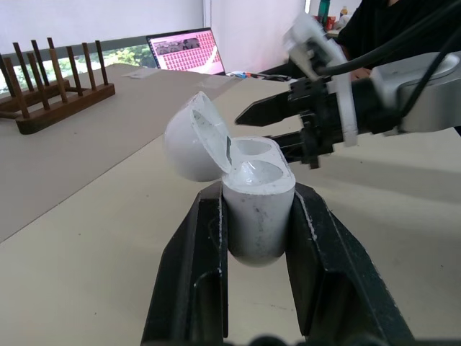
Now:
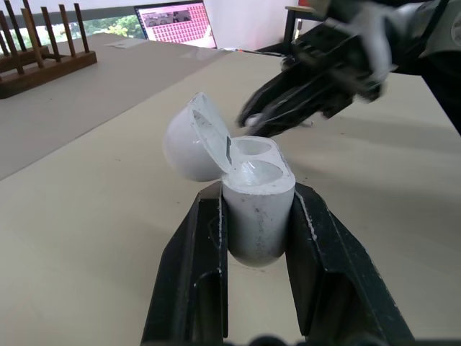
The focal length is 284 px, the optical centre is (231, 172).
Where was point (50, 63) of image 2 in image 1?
[73, 97]
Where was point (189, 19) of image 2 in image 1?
[198, 46]
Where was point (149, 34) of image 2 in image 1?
[160, 62]
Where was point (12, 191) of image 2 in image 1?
[47, 229]
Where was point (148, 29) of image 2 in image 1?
[159, 57]
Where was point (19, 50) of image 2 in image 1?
[43, 84]
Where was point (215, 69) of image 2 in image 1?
[229, 98]
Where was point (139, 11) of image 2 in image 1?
[151, 40]
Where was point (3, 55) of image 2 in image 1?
[28, 91]
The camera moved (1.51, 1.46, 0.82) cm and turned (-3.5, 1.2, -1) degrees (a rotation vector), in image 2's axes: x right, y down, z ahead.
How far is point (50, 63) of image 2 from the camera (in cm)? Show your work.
Same point in image 1: (73, 97)
Lens distortion: small
Without the rotation = (73, 97) rotated by (3.5, -1.2, 1) degrees = (64, 74)
Parallax in x = 64 - 50 = 14 px
Pixels from centre = 64 - 231 = -167 px
Depth = (focal length * move right - pixels from centre * move ahead) / parallax = (284 * 1.51 - (-167) * 0.82) / 14 = (428.84 - (-136.94)) / 14 = 565.78 / 14 = 40.4 cm
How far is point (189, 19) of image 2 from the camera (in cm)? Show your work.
Same point in image 1: (198, 46)
Lens distortion: small
Without the rotation = (198, 46) rotated by (3.5, -1.2, 1) degrees = (193, 24)
Parallax in y = 24 - 19 = 5 px, too small to triangulate
Depth: about 103.4 cm
